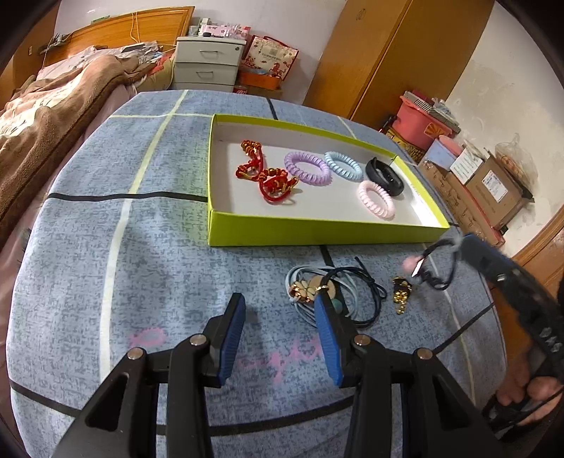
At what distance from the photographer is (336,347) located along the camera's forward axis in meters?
0.075

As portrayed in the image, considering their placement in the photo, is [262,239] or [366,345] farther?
[262,239]

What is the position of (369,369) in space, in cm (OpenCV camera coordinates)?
(3.1, 4.3, 6.0)

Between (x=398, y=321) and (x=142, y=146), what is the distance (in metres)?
0.295

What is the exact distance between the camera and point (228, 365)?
7.2 centimetres

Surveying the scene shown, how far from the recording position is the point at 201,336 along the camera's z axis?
0.077m

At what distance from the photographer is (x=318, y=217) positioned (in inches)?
7.43

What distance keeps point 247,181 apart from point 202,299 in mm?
114

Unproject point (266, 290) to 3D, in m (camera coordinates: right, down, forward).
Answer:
(-0.008, 0.030, 0.138)

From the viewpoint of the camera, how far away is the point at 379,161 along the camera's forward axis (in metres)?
0.277

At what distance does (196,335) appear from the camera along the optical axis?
3.05 inches

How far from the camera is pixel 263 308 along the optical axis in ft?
0.427

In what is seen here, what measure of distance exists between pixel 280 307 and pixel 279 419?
7.1 cm

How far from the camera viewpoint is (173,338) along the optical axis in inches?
4.02

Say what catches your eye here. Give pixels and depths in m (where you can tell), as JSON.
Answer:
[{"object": "yellow-green tray", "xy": [317, 234], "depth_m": 0.153}, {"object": "black wristband", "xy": [385, 175]}, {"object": "purple coil band", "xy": [307, 168]}, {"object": "small gold trinket", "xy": [401, 294], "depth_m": 0.162}, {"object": "blue coil band", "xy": [343, 165]}, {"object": "pink coil band", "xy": [376, 198]}]

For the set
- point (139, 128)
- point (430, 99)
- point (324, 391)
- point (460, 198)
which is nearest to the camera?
point (324, 391)

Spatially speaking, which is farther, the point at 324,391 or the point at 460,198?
the point at 460,198

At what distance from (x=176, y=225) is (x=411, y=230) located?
20.8cm
